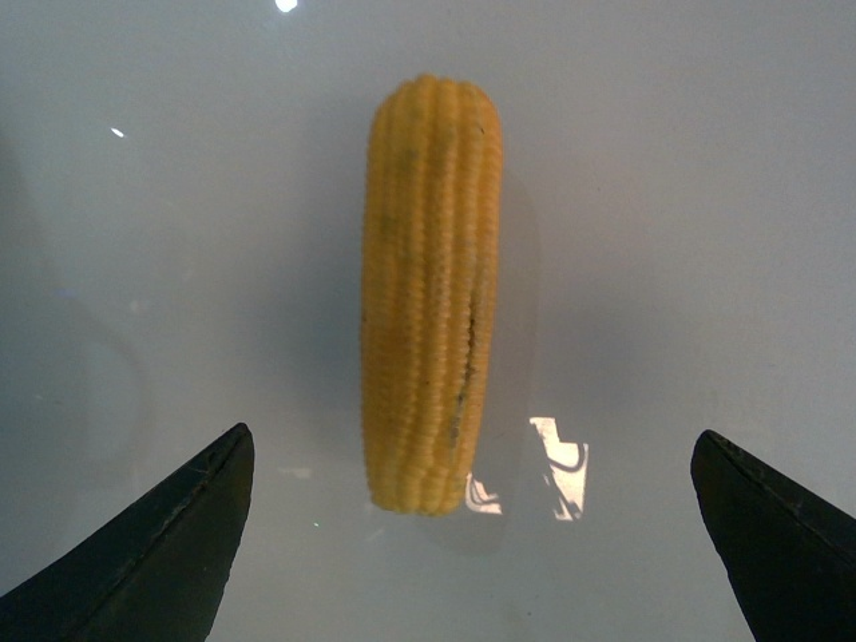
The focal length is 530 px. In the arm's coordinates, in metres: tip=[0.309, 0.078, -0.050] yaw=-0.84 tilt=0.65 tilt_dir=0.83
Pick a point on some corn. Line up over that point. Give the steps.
Corn: at (435, 143)
Spot straight below the gripper: (467, 423)
Offset right in the image ≈ -0.011 m
Offset up in the image ≈ 0.089 m
Image right, in the arm's axes = (cos(yaw), sin(yaw)) = (cos(-0.84), sin(-0.84)) = (0.667, -0.745)
Image up, in the arm's axes = (-sin(yaw), cos(yaw)) = (0.745, 0.667)
Move = offset right * image right + offset up * image up = -0.011 * (0.667, -0.745) + 0.089 * (0.745, 0.667) = (0.059, 0.068) m
Goal = tip + move = (0.309, 0.078) + (0.059, 0.068) = (0.368, 0.146) m
Length of the move = sqrt(0.059^2 + 0.068^2) = 0.090 m
Lined up before moving (within 0.02 m)? 0.090 >= 0.02, so no
